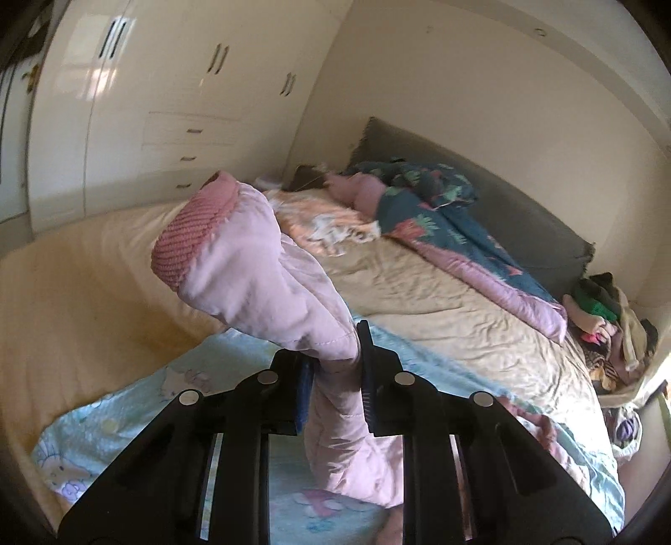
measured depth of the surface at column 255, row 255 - 0.2 ft
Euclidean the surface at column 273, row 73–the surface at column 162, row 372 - 7.3 ft
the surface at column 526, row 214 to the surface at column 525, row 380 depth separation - 3.0 ft
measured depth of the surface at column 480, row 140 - 5.5 ft
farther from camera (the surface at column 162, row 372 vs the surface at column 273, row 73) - the surface at column 273, row 73
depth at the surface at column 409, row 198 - 4.2 ft
